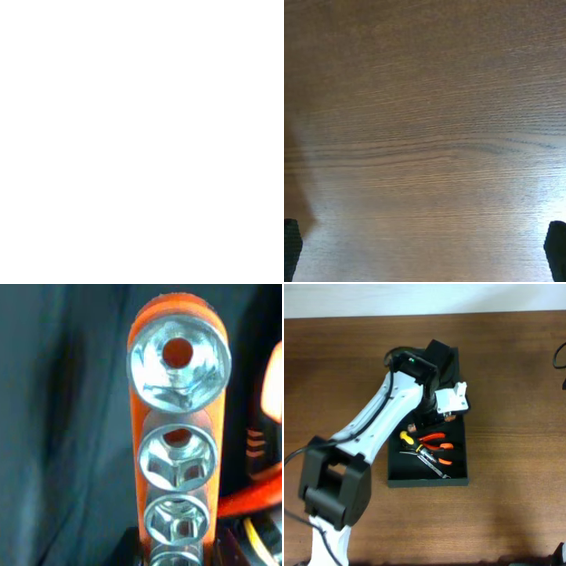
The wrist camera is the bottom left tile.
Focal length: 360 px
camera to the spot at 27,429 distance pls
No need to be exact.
18 cm
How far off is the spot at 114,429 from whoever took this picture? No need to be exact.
18 cm
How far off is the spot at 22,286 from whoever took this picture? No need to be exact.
16 cm
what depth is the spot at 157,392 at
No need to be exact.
6 cm
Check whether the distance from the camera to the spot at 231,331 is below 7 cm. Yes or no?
No
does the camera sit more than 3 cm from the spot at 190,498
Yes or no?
Yes
